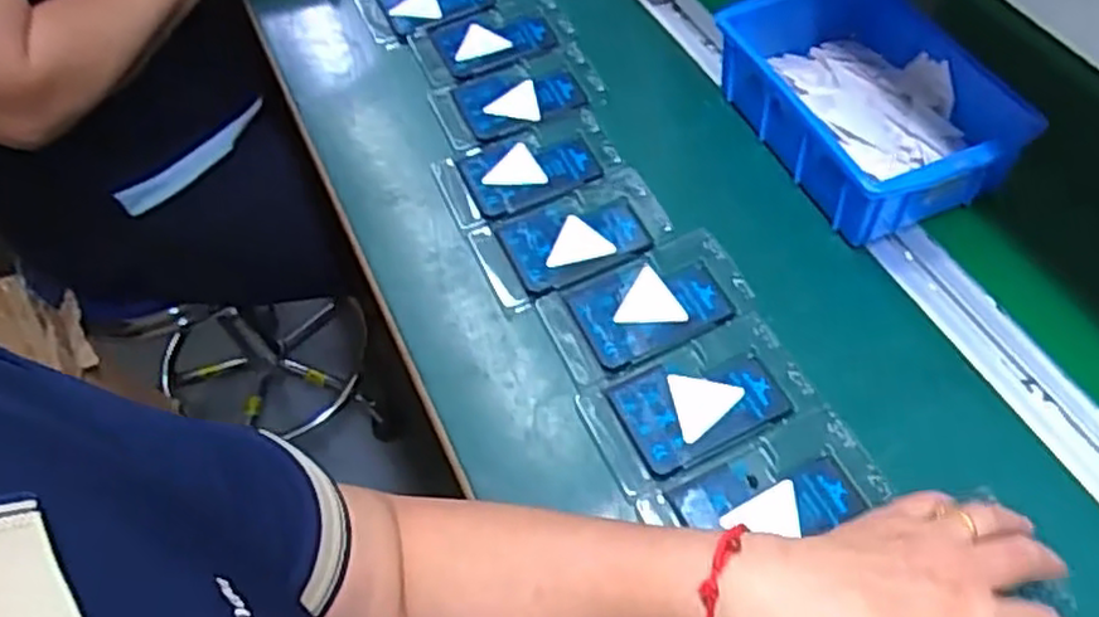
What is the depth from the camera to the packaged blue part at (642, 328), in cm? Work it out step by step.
Edges: (557, 349), (736, 267)
Actual size across the line of sight ≈ 12.5 cm
Apparent size = √((736 − 557)² + (349 − 267)²) = 197 px
Focal length ≈ 840 px
Distance from the camera = focal length × actual size / apparent size = 840 × 12.5 / 197 = 53.3 cm
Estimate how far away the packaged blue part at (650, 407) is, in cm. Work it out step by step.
Edges: (600, 450), (787, 357)
Actual size across the line of sight ≈ 12.3 cm
Apparent size = √((787 − 600)² + (450 − 357)²) = 209 px
Distance from the camera = focal length × actual size / apparent size = 840 × 12.3 / 209 = 49.4 cm
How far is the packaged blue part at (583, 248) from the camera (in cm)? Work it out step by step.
Edges: (486, 274), (657, 203)
Actual size across the line of sight ≈ 12.6 cm
Apparent size = √((657 − 486)² + (274 − 203)²) = 185 px
Distance from the camera = focal length × actual size / apparent size = 840 × 12.6 / 185 = 57.2 cm
